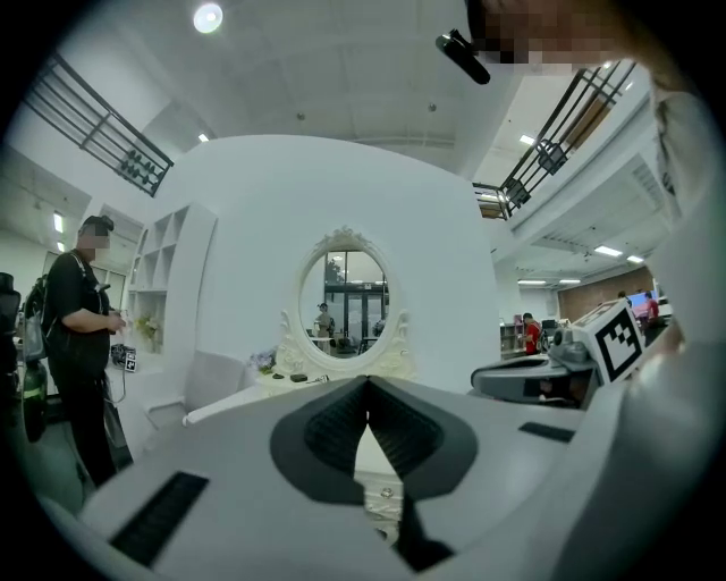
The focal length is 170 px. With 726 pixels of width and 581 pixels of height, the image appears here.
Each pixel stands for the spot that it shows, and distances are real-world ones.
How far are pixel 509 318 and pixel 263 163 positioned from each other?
474.0 cm

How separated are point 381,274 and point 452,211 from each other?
1.881 ft

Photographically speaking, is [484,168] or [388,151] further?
[484,168]

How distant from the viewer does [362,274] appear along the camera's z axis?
859 mm

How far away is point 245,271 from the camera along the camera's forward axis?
91.5cm

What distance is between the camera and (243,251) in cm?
94.5

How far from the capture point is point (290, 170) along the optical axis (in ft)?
3.431

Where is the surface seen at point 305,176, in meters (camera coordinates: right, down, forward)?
(-0.403, -0.787, 1.016)

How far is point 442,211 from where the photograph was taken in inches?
35.01

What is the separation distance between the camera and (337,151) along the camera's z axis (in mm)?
1048

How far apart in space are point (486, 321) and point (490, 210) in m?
3.103

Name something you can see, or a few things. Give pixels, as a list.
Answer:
- oval mirror (347, 296)

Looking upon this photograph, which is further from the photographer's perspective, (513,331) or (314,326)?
(513,331)

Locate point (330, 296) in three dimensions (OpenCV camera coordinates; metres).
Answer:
(-0.169, 0.029, 0.847)

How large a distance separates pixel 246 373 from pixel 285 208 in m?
1.003

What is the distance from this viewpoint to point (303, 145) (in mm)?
1107

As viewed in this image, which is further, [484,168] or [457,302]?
[484,168]

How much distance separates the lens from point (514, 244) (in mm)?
2407
